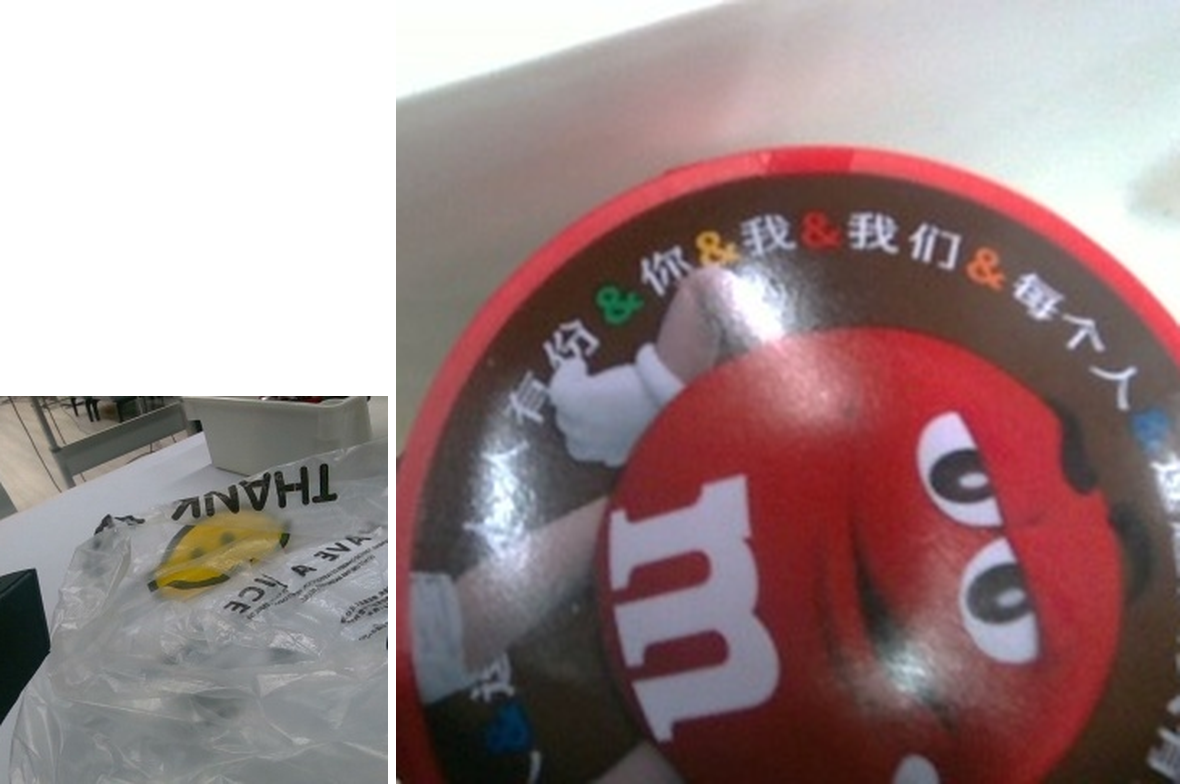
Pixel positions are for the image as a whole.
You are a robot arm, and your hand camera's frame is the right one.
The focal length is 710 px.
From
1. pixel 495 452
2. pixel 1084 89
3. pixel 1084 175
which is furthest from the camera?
pixel 1084 175

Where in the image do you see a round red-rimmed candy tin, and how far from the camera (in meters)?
(835, 475), 0.045 meters

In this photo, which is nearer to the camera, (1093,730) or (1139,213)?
(1093,730)

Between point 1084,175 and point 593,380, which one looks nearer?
point 593,380

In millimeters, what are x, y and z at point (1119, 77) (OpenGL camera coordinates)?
(40, 39, -92)

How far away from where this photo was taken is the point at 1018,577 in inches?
1.77

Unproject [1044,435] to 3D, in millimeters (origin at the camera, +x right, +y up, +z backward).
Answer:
(16, -3, -47)

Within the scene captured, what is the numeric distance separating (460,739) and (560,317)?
27mm

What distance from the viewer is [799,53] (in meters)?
0.06

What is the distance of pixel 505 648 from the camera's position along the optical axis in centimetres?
4.2

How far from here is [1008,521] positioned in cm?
4.6

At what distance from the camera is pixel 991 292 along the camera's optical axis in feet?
0.16

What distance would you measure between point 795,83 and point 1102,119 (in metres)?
0.06

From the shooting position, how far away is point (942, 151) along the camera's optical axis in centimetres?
9.1

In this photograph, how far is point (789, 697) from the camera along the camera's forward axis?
42mm

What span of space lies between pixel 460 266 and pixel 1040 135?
76 millimetres

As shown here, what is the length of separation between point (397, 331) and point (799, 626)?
58 mm

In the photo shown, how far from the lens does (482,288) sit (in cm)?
7.5
